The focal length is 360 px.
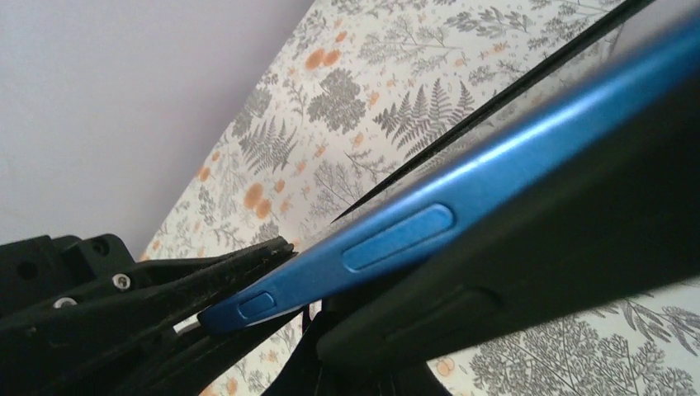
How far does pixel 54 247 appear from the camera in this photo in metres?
0.139

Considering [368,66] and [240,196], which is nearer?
[368,66]

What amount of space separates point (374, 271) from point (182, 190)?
29.80 inches

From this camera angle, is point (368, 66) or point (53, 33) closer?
point (368, 66)

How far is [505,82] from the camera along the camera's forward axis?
1.113 ft

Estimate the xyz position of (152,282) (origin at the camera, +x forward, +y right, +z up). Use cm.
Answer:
(13.1, -7.4, -3.0)

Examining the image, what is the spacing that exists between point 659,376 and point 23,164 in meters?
0.812

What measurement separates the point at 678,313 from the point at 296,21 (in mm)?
707

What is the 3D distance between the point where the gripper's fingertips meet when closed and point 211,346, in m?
0.043

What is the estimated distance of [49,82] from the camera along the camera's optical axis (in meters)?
0.535

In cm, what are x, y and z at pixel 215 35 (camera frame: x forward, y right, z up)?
(62.7, -24.3, 29.4)

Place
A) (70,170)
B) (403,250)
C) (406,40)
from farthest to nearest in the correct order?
1. (70,170)
2. (406,40)
3. (403,250)

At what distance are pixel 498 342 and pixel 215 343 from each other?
227mm

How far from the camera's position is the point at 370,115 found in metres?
0.439

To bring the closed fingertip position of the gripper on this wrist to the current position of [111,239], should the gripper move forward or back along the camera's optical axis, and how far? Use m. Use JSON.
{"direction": "forward", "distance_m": 0.056}

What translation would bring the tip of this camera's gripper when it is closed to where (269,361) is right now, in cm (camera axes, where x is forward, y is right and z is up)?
(29.4, -9.3, -14.3)

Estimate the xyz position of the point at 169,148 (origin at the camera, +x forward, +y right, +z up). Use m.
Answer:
(0.678, -0.350, 0.101)

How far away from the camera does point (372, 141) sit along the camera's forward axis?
0.420m

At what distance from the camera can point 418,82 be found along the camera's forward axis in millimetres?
410

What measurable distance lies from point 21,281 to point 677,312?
325 millimetres

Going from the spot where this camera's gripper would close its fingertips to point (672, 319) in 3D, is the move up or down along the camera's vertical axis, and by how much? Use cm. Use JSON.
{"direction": "down", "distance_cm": 3.7}

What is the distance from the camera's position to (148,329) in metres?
0.093

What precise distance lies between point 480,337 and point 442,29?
1.438 ft

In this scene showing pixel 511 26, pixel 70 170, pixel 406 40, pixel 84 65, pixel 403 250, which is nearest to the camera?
pixel 403 250

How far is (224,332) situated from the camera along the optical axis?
3.93 inches

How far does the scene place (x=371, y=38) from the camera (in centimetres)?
49.5

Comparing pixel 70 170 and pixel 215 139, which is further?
pixel 215 139
